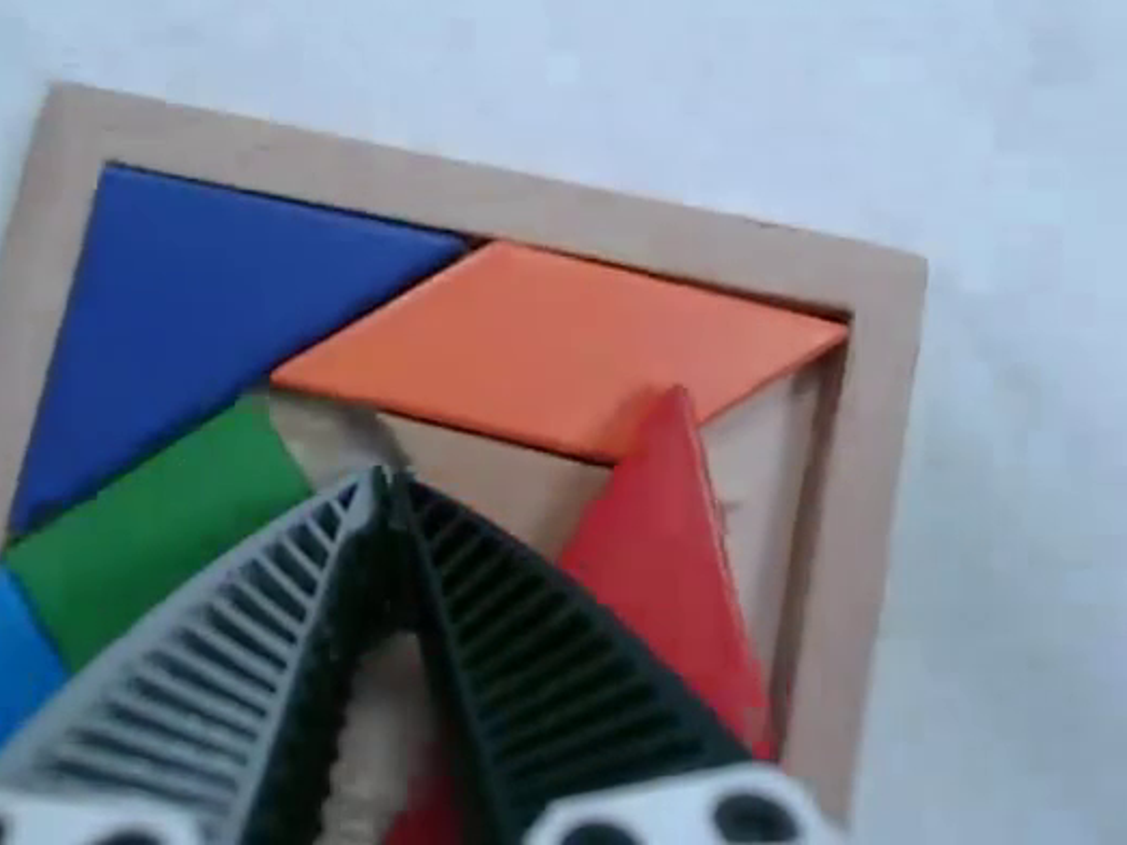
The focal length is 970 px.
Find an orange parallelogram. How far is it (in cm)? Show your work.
Pixel: (559, 352)
Edges: (536, 449), (582, 258)
Apparent span = sqrt((582 - 536)^2 + (449 - 258)^2) = 196 px
Real span ≈ 2.7 cm
Distance = focal length * real span / apparent span = 970 * 2.7 / 196 = 13.4 cm
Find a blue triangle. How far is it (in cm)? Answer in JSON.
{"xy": [203, 317], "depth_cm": 13.3}
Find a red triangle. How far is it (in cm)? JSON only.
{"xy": [671, 546], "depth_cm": 11.9}
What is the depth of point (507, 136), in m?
0.143
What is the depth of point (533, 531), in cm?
13.2
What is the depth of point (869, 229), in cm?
14.4
